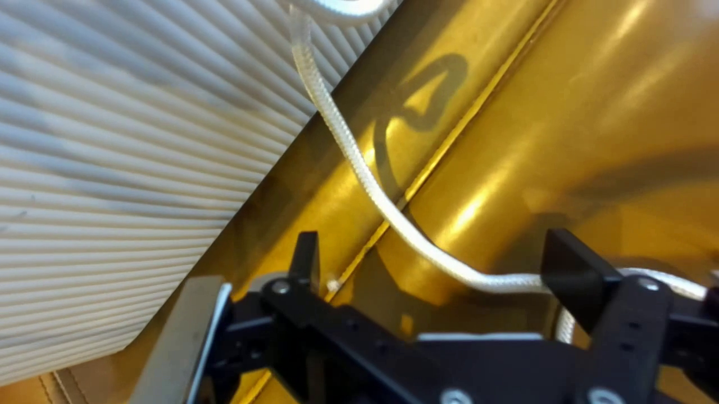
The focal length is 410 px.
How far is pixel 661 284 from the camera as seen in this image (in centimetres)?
11.0

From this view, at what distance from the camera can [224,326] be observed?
10.5 cm

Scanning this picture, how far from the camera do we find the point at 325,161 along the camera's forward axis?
0.214 metres

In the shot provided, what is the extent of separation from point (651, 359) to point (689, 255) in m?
0.120

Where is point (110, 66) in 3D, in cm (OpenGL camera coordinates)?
(-6.9, 3.8, -11.5)

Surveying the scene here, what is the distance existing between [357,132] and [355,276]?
73mm

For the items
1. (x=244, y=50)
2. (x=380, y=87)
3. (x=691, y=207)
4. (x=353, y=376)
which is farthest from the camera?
(x=380, y=87)

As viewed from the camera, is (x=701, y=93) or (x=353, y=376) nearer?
(x=353, y=376)

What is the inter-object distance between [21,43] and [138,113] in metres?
0.038

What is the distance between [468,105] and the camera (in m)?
0.197

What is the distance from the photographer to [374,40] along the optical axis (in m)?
0.213

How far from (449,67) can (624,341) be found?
0.491 feet

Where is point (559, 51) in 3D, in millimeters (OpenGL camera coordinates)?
(92, 69, -188)

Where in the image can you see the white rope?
(387, 207)

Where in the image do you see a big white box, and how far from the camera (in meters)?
(140, 168), 0.149 meters

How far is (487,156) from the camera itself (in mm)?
193

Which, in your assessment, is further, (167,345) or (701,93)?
(701,93)

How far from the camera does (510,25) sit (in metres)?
0.193

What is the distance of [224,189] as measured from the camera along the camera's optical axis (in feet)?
0.643
